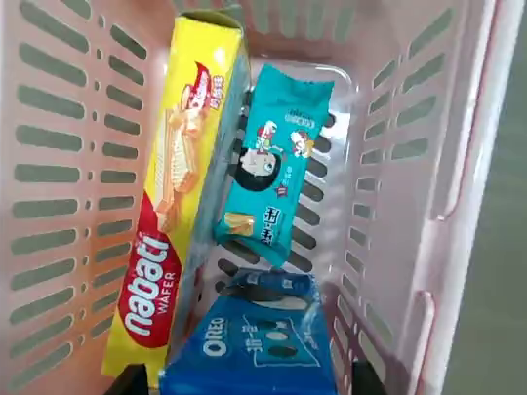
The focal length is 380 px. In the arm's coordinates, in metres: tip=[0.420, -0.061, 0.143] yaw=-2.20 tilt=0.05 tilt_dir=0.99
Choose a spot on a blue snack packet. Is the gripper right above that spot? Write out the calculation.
Blue snack packet: pixel (254, 376)
Spot straight below the gripper: (252, 368)
Error right in the image ~ 0.004 m
Error up in the image ~ 0.010 m, ignoring height (the point only appears below the landing spot because of the viewpoint)
Image right, in the arm's axes = (cos(yaw), sin(yaw)) = (cos(-2.20), sin(-2.20)) = (-0.589, -0.808)
Image up, in the arm's axes = (-sin(yaw), cos(yaw)) = (0.808, -0.589)
Move = error right * image right + error up * image up = 0.004 * (-0.589, -0.808) + 0.010 * (0.808, -0.589) = (0.006, -0.009) m
New position = tip + move = (0.420, -0.061) + (0.006, -0.009) = (0.426, -0.070) m
Length of the move = sqrt(0.006**2 + (-0.009)**2) = 0.011 m
Lined up (within 0.02 m)? 0.011 < 0.02, so yes
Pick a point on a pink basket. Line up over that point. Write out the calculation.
Pink basket: pixel (449, 176)
Spot straight below the gripper: (252, 368)
Error right in the image ~ 0.073 m
Error up in the image ~ 0.077 m
Image right, in the arm's axes = (cos(yaw), sin(yaw)) = (cos(-2.20), sin(-2.20)) = (-0.589, -0.808)
Image up, in the arm's axes = (-sin(yaw), cos(yaw)) = (0.808, -0.589)
Move = error right * image right + error up * image up = 0.073 * (-0.589, -0.808) + 0.077 * (0.808, -0.589) = (0.019, -0.104) m
New position = tip + move = (0.420, -0.061) + (0.019, -0.104) = (0.439, -0.165) m
Length of the move = sqrt(0.019**2 + (-0.104)**2) = 0.106 m
Lined up to begin with (within 0.02 m)? 0.106 >= 0.02, so no
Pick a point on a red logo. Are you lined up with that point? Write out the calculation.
Red logo: pixel (151, 283)
Spot straight below the gripper: (252, 368)
Error right in the image ~ -0.058 m
Error up in the image ~ 0.025 m
Image right, in the arm's axes = (cos(yaw), sin(yaw)) = (cos(-2.20), sin(-2.20)) = (-0.589, -0.808)
Image up, in the arm's axes = (-sin(yaw), cos(yaw)) = (0.808, -0.589)
Move = error right * image right + error up * image up = -0.058 * (-0.589, -0.808) + 0.025 * (0.808, -0.589) = (0.054, 0.032) m
New position = tip + move = (0.420, -0.061) + (0.054, 0.032) = (0.474, -0.029) m
Length of the move = sqrt(0.054**2 + 0.032**2) = 0.063 m
Lined up (within 0.02 m)? 0.063 >= 0.02, so no
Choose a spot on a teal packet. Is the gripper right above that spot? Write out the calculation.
Teal packet: pixel (274, 165)
Spot straight below the gripper: (252, 368)
Error right in the image ~ 0.005 m
Error up in the image ~ 0.089 m
Image right, in the arm's axes = (cos(yaw), sin(yaw)) = (cos(-2.20), sin(-2.20)) = (-0.589, -0.808)
Image up, in the arm's axes = (-sin(yaw), cos(yaw)) = (0.808, -0.589)
Move = error right * image right + error up * image up = 0.005 * (-0.589, -0.808) + 0.089 * (0.808, -0.589) = (0.069, -0.056) m
New position = tip + move = (0.420, -0.061) + (0.069, -0.056) = (0.489, -0.117) m
Length of the move = sqrt(0.069**2 + (-0.056)**2) = 0.089 m
Lined up (within 0.02 m)? 0.089 >= 0.02, so no
